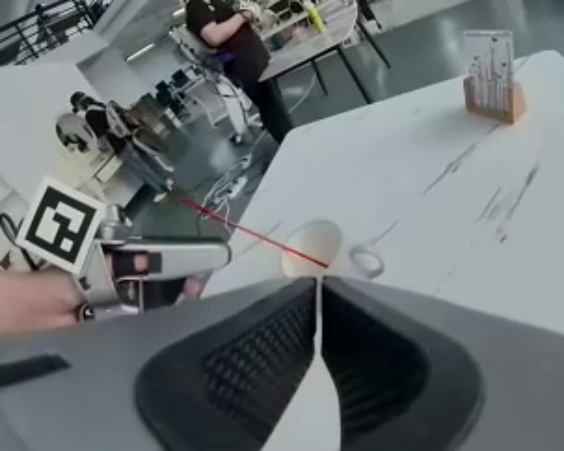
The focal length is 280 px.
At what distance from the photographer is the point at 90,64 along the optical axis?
13.800 feet

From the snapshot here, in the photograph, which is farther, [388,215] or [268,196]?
[268,196]

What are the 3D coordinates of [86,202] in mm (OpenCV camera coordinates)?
(-176, -12, 236)

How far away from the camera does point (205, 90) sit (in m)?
2.64

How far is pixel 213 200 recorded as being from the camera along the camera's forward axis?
2.51 meters

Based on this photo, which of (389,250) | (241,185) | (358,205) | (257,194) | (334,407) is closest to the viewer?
(334,407)

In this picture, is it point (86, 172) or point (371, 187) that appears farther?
point (86, 172)

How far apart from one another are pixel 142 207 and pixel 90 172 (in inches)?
31.87

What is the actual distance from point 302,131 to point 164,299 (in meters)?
0.57

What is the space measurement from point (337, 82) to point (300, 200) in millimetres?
2661

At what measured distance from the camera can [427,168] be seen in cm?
40.5

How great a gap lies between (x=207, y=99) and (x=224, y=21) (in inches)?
55.09

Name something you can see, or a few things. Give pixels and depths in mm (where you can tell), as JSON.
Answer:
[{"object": "cup", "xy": [309, 245], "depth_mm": 357}, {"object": "small ring", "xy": [369, 263]}]

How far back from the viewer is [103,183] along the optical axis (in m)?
3.19

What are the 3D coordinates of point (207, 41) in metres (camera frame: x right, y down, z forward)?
(-0.478, -1.042, 1.416)

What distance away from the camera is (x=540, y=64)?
1.119 ft

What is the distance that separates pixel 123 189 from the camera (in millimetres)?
3698

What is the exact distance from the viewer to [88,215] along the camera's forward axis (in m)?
0.23
